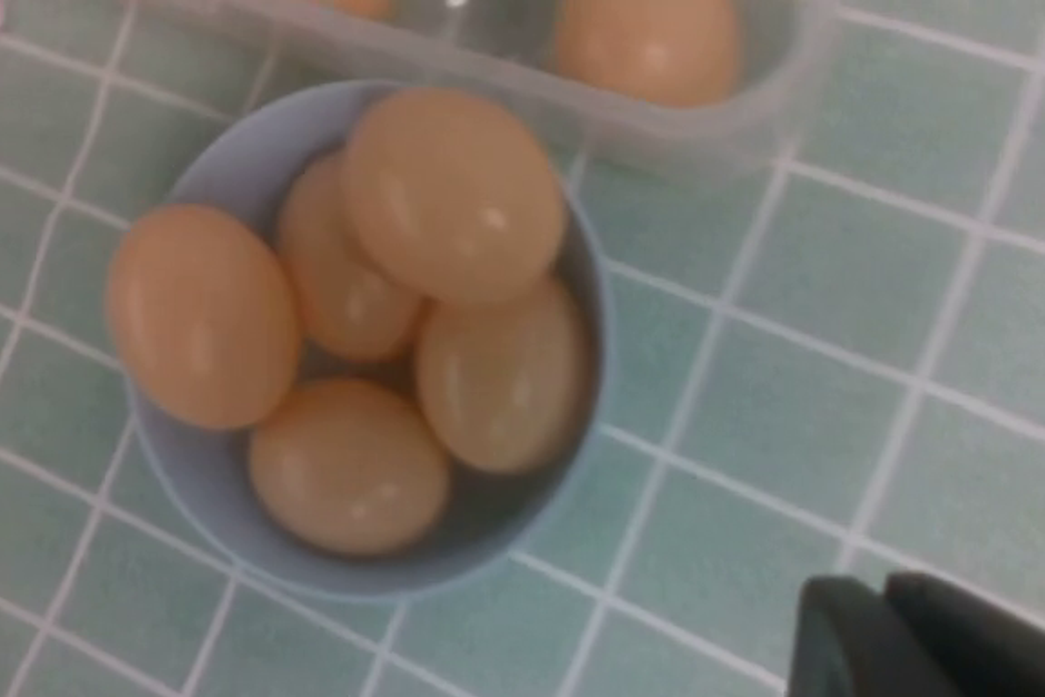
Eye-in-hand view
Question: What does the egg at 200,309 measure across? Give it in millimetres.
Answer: Best guess: 41 millimetres.

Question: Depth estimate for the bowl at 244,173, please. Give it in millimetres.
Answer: Maybe 275 millimetres.

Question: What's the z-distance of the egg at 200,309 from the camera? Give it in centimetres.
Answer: 24.3 centimetres, roughly.

